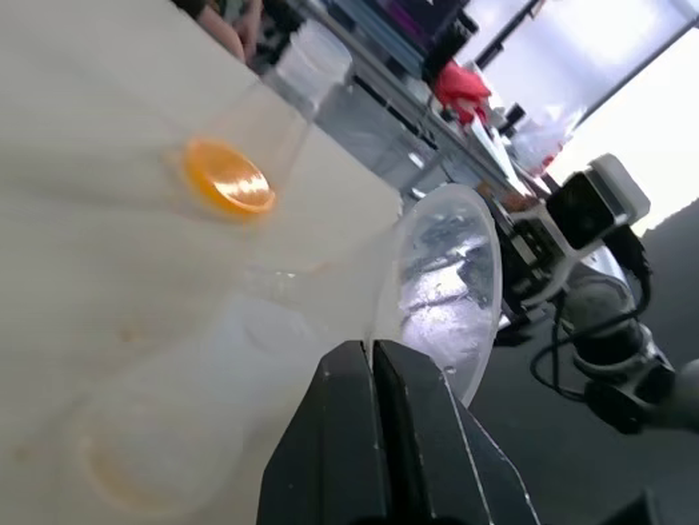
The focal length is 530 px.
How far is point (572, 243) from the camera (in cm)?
37.5
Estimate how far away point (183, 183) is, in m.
0.45
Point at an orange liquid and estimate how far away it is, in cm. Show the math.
Pixel: (228, 181)
Opposite edges: (187, 144), (264, 212)
Span in pixels = √((264 - 187)² + (212 - 144)²) = 103 px
True span ≈ 9.3 cm
Depth = focal length × true span / span in pixels = 530 × 9.3 / 103 = 47.9 cm
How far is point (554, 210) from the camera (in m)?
0.38
